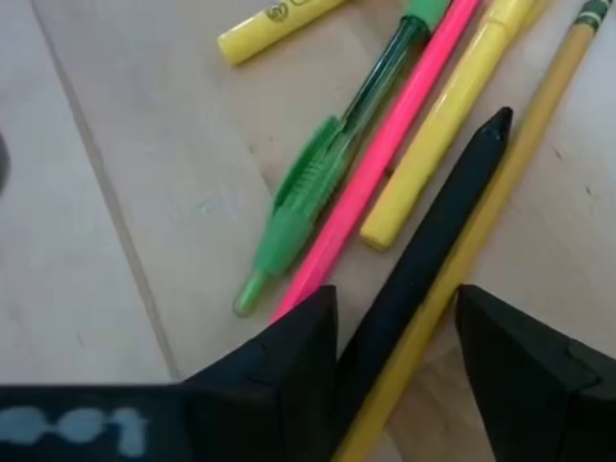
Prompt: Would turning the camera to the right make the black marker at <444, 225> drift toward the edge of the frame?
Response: no

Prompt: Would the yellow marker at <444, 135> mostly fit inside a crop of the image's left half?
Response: no

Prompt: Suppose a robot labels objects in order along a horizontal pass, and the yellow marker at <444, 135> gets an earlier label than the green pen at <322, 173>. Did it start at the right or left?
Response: right

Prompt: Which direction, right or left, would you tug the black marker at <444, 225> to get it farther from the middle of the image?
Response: right

